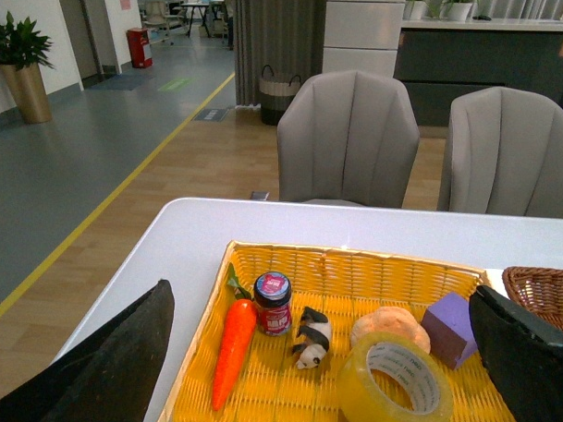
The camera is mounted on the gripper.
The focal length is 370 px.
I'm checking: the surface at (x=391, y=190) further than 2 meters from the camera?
no
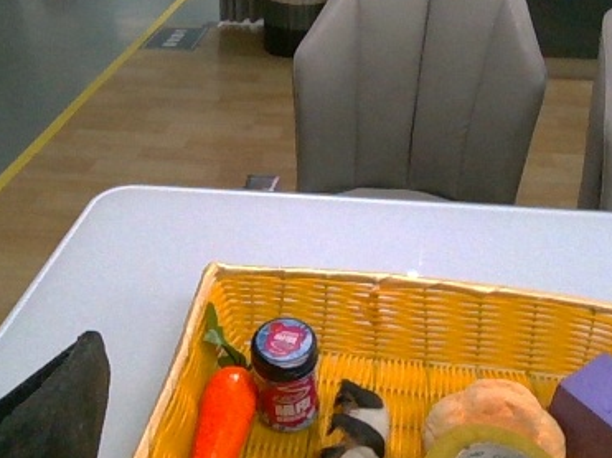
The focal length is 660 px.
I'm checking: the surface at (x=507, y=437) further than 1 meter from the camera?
no
